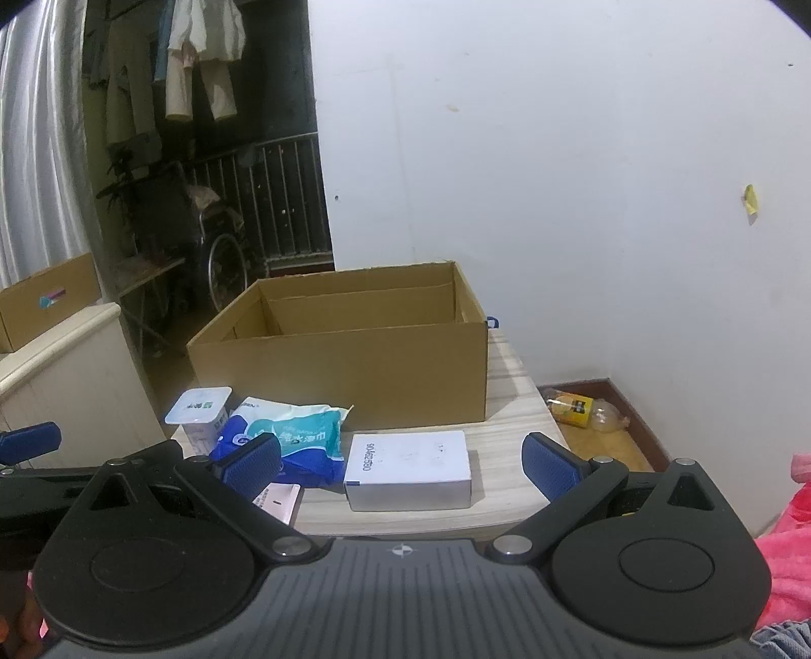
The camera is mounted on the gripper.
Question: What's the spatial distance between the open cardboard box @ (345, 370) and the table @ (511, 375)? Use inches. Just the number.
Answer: 8.1

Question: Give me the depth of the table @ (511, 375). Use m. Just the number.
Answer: 0.454

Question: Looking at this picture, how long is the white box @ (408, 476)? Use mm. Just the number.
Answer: 99

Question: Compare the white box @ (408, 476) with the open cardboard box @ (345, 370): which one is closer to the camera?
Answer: white box

